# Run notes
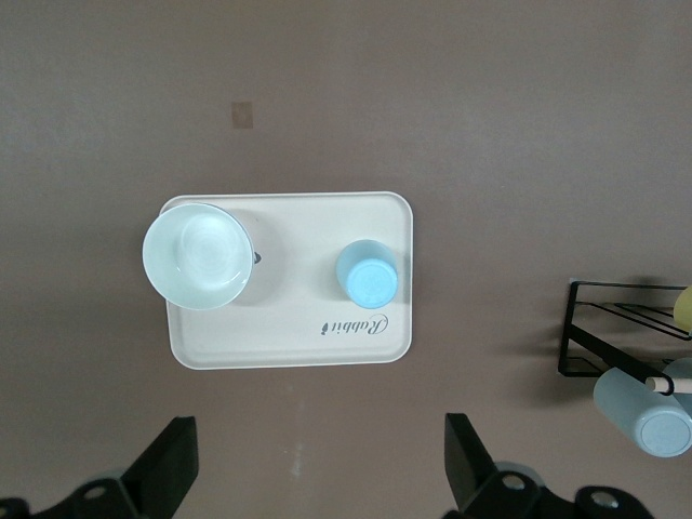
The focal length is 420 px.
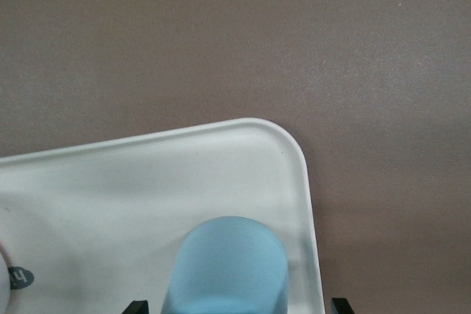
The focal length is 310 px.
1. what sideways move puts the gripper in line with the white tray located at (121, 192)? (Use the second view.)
left: 7.7 centimetres
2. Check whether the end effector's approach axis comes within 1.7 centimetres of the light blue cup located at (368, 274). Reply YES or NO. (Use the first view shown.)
NO
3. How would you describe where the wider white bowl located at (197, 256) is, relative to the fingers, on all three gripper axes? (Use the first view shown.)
left: 17.1 centimetres, then up: 4.2 centimetres, then forward: 33.9 centimetres
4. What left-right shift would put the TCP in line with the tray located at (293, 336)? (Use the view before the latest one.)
left: 6.2 centimetres
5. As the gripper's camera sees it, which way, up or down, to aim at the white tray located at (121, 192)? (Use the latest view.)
up
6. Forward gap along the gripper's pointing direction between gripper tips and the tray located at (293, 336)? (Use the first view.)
approximately 37.0 centimetres
